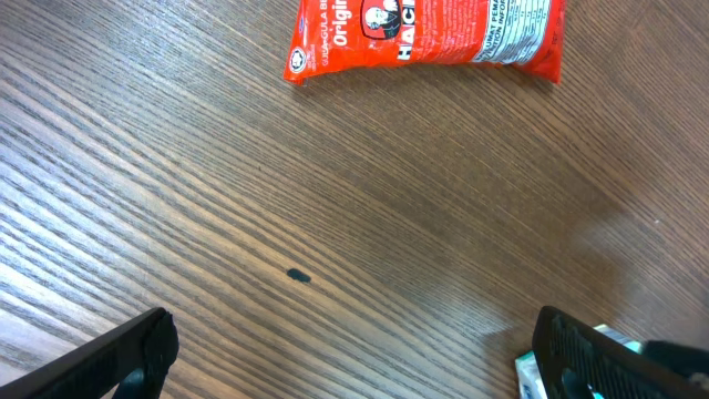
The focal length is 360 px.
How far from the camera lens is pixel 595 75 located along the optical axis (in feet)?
0.68

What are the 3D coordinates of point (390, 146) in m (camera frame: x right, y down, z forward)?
(0.018, -0.028, 0.188)

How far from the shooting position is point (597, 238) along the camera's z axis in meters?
0.23

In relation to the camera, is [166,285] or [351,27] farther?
[166,285]

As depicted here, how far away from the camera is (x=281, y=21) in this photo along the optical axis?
168mm

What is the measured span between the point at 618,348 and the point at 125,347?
0.10 metres

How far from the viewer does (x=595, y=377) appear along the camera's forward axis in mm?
72

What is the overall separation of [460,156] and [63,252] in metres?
0.20

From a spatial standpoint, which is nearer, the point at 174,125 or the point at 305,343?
the point at 174,125

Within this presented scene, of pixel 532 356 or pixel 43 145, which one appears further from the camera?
pixel 532 356

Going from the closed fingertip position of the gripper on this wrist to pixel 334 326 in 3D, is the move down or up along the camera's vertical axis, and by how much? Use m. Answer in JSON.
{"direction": "down", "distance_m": 0.036}

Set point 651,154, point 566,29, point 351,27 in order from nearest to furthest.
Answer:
point 351,27 → point 566,29 → point 651,154

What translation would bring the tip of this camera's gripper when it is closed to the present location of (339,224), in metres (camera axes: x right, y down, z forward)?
(-0.007, -0.021, 0.094)

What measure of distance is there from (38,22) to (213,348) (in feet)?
0.55

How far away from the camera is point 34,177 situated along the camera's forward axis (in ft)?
0.52

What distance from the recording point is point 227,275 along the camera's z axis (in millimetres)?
182

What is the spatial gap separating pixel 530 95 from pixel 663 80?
9.2 cm

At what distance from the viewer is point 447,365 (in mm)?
217

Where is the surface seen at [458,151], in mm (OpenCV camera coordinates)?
(56, -27, 196)

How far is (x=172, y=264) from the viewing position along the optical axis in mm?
175

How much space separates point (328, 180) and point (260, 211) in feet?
0.12

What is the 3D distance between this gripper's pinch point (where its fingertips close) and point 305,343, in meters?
0.11

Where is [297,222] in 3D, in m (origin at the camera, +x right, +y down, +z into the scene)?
(-0.030, 0.011, 0.185)

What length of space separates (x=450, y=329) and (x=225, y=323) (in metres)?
0.13

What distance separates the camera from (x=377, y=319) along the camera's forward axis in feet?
0.67

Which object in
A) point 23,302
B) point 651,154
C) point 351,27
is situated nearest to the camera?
point 351,27

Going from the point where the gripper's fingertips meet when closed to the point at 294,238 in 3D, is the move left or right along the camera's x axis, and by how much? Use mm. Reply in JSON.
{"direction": "left", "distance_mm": 31}
